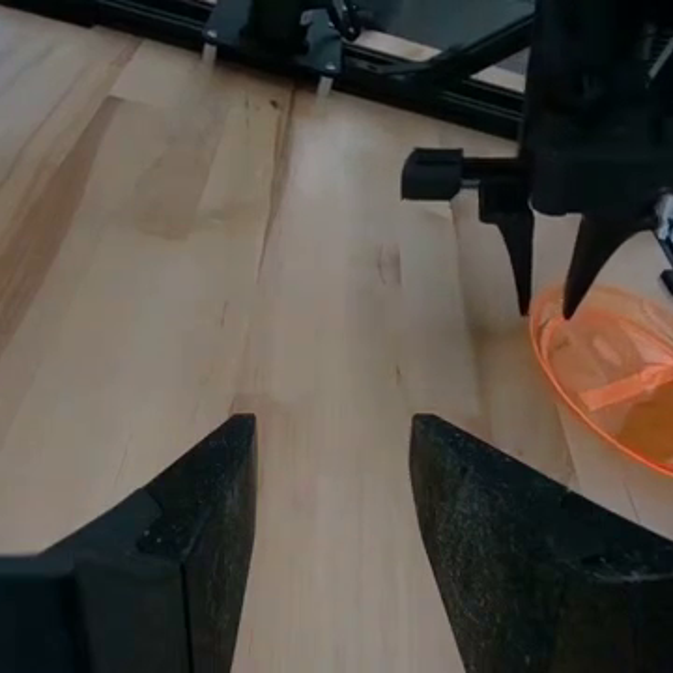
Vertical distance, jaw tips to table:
15.0 centimeters
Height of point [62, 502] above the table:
0.0 centimeters
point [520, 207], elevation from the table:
7.6 centimeters
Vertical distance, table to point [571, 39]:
16.0 centimeters
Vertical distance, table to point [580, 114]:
13.5 centimeters
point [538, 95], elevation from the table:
13.2 centimeters
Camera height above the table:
23.9 centimeters
